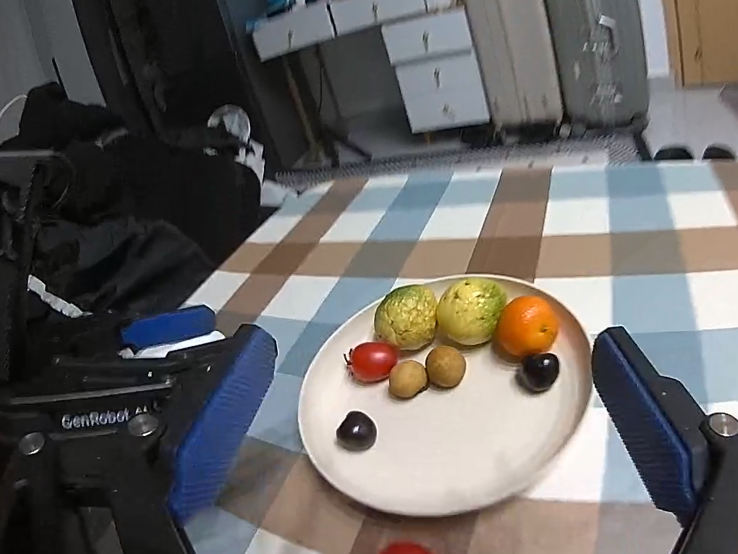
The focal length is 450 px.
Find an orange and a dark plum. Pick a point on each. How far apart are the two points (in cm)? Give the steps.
Orange: at (527, 326), depth ≈ 27.4 cm
Dark plum: at (537, 371), depth ≈ 25.8 cm
Gap in the image plane ≈ 2.6 cm
Depth gap = 27.4 − 25.8 = 1.6 cm
Distance = √(gap in the image plane² + depth gap²) = √(2.6² + 1.6²) = 3.1 cm
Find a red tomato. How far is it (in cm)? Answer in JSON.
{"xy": [371, 361], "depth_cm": 29.5}
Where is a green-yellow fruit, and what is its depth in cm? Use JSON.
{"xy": [406, 315], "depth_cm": 30.4}
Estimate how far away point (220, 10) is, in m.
1.716
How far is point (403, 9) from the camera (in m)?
1.595
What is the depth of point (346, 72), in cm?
222.7
